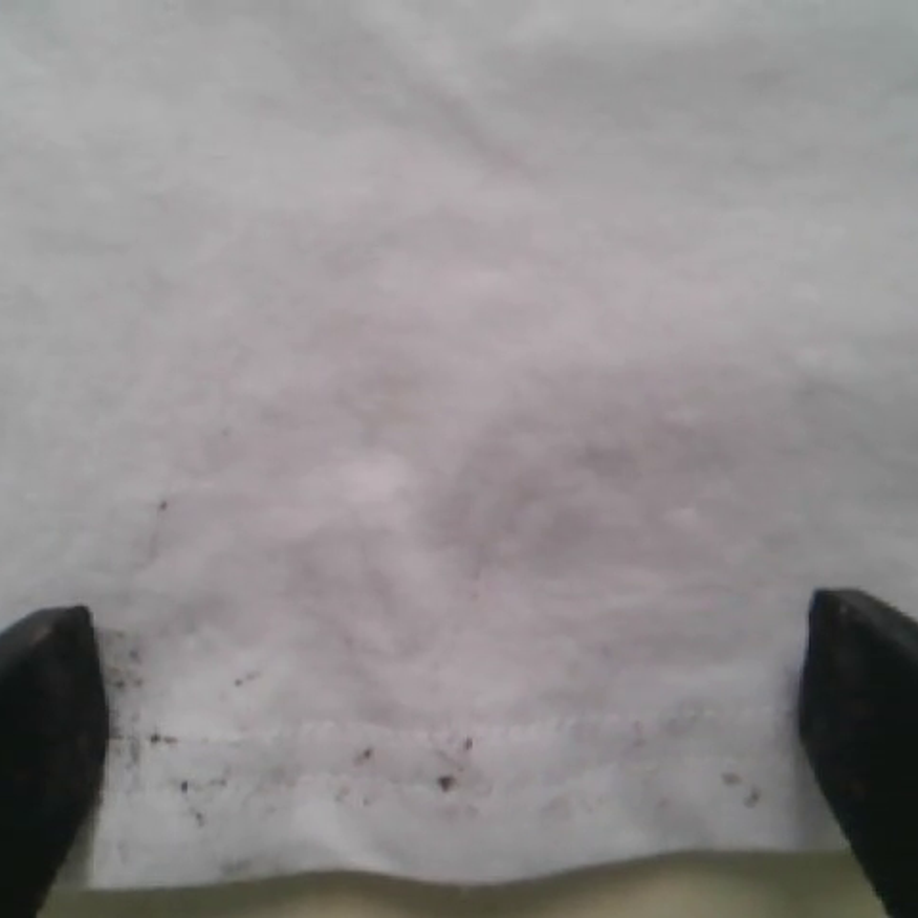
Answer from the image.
Input: how far is the hand from the hem at x=442, y=832 at the finger tips
A rough figure will do. Don't use digits.
Output: Two centimetres.
